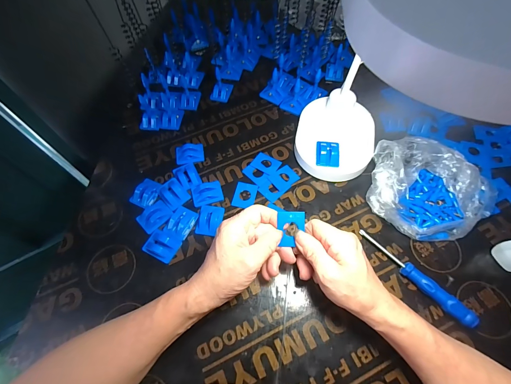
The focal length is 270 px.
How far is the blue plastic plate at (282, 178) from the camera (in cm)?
40.9
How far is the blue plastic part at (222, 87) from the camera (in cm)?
47.7
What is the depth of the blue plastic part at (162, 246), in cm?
36.4
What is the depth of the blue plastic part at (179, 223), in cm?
38.0
